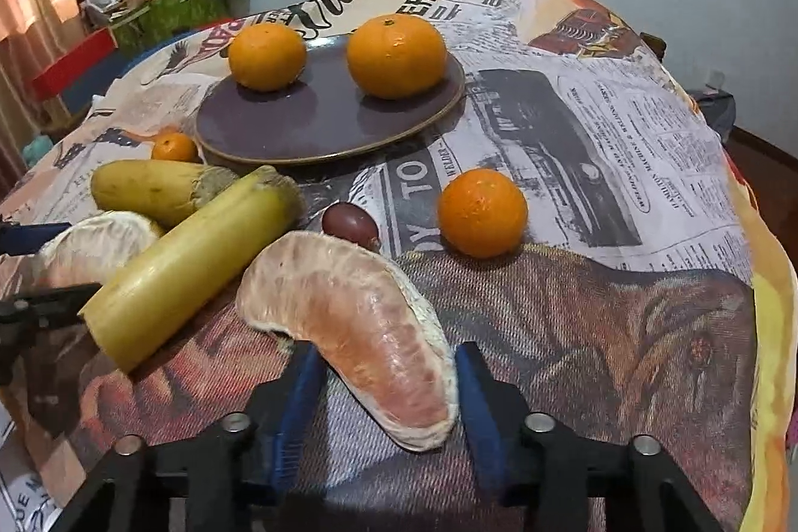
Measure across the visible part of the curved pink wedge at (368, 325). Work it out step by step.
Physical span: about 4.0 cm
Endpoints: (333, 369), (407, 278)
Apparent span = sqrt((407 - 333)^2 + (369 - 278)^2) = 117 px
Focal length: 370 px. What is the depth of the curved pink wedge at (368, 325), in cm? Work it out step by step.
Depth = focal length * physical span / apparent span = 370 * 4.0 / 117 = 12.6 cm
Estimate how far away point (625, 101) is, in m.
0.233
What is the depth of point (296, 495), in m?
0.097
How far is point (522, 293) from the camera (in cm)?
14.1
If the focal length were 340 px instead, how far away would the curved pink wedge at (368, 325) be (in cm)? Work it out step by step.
Depth = focal length * physical span / apparent span = 340 * 4.0 / 117 = 11.6 cm
